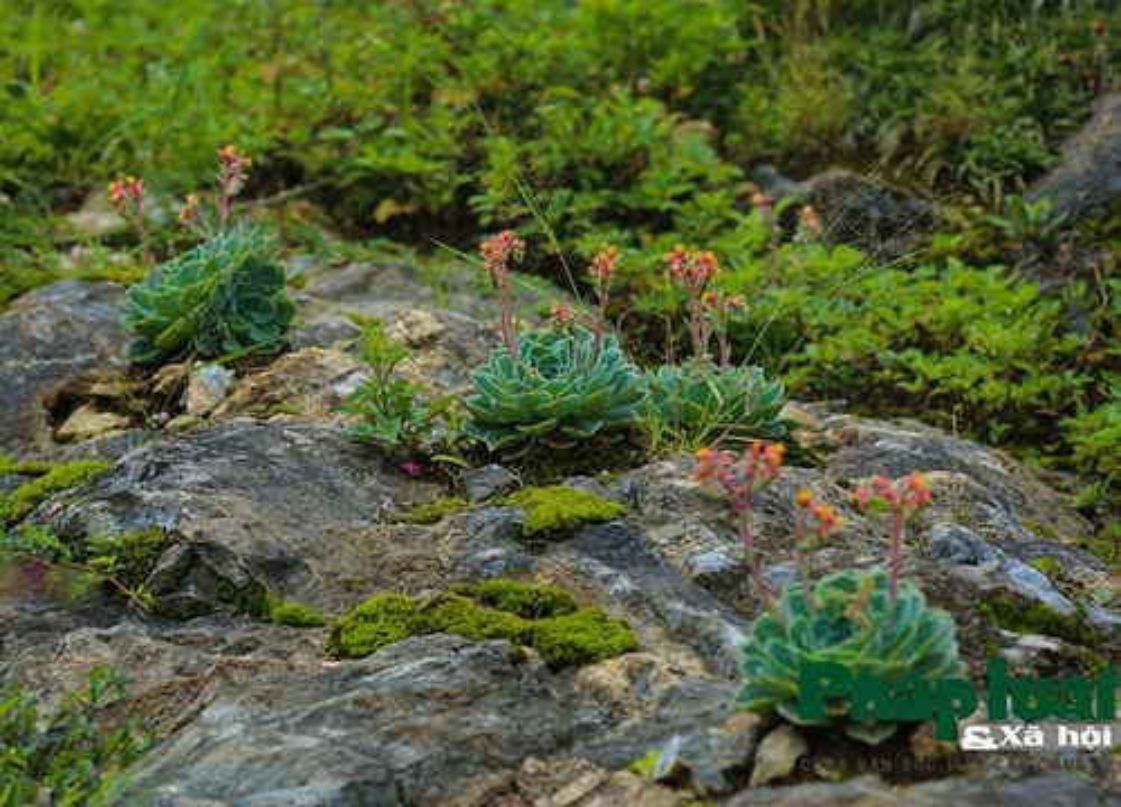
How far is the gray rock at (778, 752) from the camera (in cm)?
316.0
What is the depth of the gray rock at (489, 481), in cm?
472.3
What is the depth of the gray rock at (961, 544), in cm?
409.0
